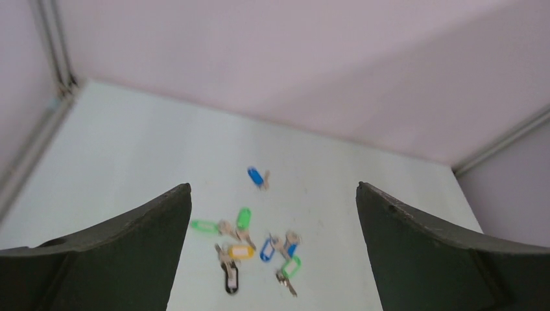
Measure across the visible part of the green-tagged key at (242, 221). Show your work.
True size ≈ 4.6 cm
Edge pixels: (241, 229), (246, 207)
Size in the image = √((246 - 241)² + (229 - 207)²) = 23 px
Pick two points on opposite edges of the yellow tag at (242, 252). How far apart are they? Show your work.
True size ≈ 4.8 cm
Edge pixels: (228, 252), (253, 252)
Size in the image = 253 - 228 = 25 px
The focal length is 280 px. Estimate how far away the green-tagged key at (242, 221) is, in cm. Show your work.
Depth = focal length · true size / size in the image = 280 · 4.6 / 23 = 56.0 cm
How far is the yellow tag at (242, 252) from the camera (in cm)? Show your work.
Depth = focal length · true size / size in the image = 280 · 4.8 / 25 = 53.8 cm
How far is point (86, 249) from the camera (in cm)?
6.8
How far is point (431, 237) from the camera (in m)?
0.079
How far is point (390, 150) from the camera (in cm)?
88.6
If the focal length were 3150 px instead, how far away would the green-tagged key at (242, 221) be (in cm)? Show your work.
Depth = focal length · true size / size in the image = 3150 · 4.6 / 23 = 630.0 cm
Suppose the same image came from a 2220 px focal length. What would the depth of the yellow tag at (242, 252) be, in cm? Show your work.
Depth = focal length · true size / size in the image = 2220 · 4.8 / 25 = 426.2 cm
